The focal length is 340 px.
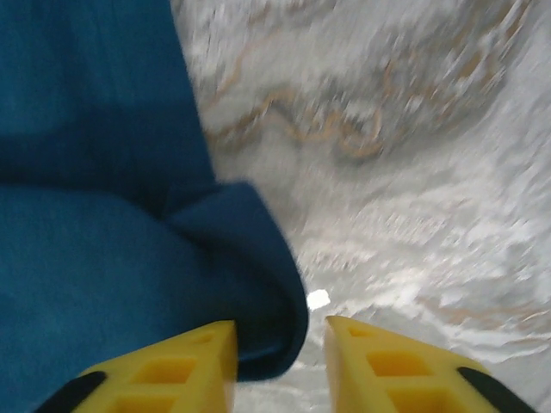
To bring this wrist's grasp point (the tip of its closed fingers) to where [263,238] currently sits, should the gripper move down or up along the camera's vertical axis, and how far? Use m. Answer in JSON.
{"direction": "up", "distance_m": 0.025}

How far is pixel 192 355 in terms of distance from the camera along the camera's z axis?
0.231ft

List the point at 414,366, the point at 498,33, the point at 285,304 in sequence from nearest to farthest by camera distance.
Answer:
the point at 414,366, the point at 285,304, the point at 498,33

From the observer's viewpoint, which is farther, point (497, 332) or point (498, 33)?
point (497, 332)

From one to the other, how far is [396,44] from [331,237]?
0.078 m

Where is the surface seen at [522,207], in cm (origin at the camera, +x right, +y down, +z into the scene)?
(11.0, 0.0, 14.9)

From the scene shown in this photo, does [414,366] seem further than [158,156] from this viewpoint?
No

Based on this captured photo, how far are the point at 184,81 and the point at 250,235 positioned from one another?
0.058 m

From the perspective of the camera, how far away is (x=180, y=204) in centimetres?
11.9

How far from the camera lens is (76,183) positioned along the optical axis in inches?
4.59

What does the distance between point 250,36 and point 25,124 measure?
0.081 metres

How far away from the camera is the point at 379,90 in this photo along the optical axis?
0.128 metres

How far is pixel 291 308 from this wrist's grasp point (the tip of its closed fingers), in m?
0.014

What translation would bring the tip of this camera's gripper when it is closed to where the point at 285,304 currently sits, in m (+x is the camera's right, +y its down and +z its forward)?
(0.002, -0.004, 0.014)

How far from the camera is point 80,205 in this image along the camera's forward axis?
11.3 centimetres

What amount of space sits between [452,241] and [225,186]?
0.332 feet

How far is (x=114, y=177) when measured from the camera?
0.387 feet

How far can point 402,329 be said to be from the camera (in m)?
0.152

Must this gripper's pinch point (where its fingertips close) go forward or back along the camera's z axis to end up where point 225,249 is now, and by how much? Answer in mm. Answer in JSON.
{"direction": "forward", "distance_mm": 18}

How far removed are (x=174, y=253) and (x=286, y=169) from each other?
5.1cm

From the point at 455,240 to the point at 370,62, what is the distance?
84 millimetres

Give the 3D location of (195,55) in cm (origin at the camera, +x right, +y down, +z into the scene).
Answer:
(-2.8, -5.2, 11.5)

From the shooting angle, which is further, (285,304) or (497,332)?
(497,332)

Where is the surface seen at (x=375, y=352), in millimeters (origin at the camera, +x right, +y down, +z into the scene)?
(21, 31, 70)

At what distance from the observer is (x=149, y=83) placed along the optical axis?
11.3 cm

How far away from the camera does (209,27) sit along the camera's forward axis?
0.114 meters

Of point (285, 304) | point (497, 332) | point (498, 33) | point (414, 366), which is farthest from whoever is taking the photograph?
point (497, 332)
